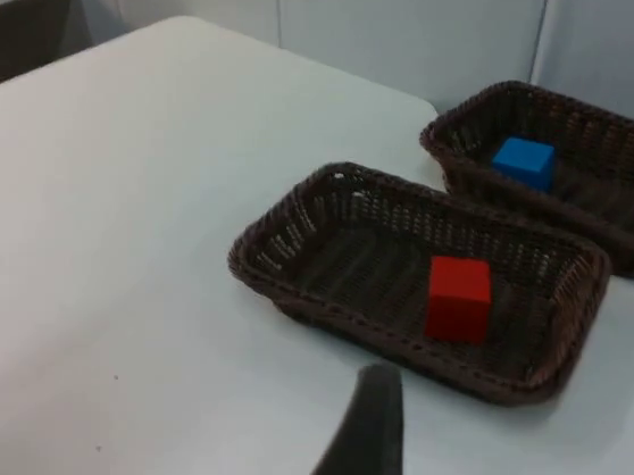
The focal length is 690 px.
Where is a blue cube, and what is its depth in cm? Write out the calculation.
Position in the image: (526, 161)
Edge pixels: (497, 152), (552, 170)
Size in pixels = sqrt((552 - 497)**2 + (170 - 152)**2) = 58 px
Physical size ~ 5.8 cm
Distance = focal length * physical size / size in pixels = 690 * 5.8 / 58 = 69.0 cm
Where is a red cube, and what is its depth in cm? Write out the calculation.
Position in the image: (460, 296)
Edge pixels: (455, 341), (463, 258)
Size in pixels = sqrt((463 - 455)**2 + (341 - 258)**2) = 83 px
Physical size ~ 6.9 cm
Distance = focal length * physical size / size in pixels = 690 * 6.9 / 83 = 57.4 cm
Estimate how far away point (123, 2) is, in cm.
121.4
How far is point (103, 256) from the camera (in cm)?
66.5
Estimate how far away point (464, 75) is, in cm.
87.2
